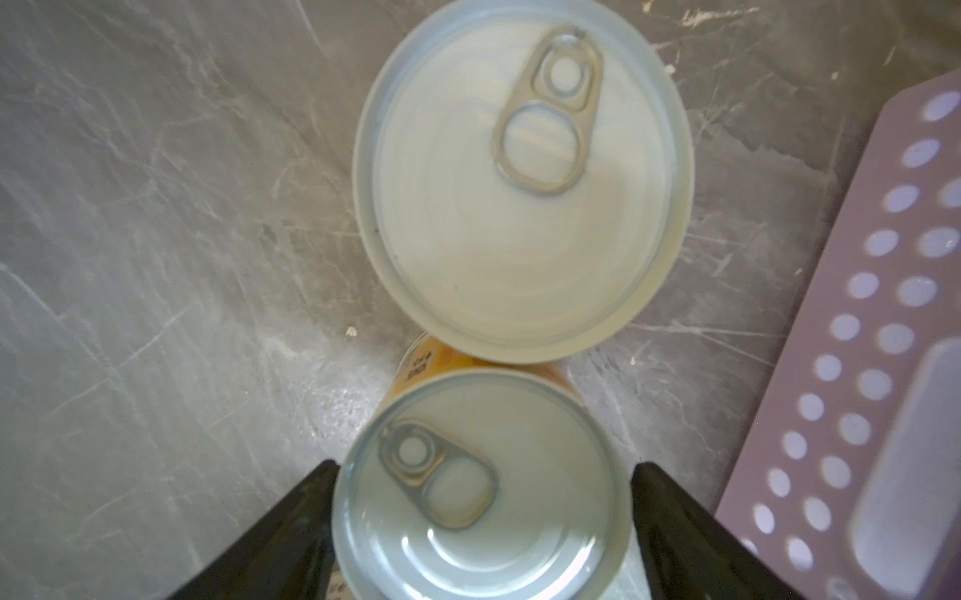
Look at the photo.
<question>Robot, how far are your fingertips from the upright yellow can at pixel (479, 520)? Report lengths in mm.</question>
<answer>Looks like 10mm.</answer>
